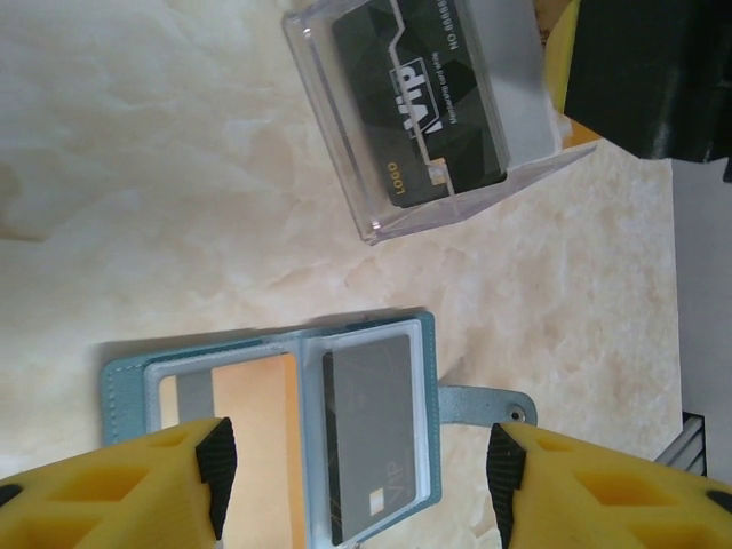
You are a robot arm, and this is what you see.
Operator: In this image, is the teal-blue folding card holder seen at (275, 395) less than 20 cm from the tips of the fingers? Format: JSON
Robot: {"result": true}
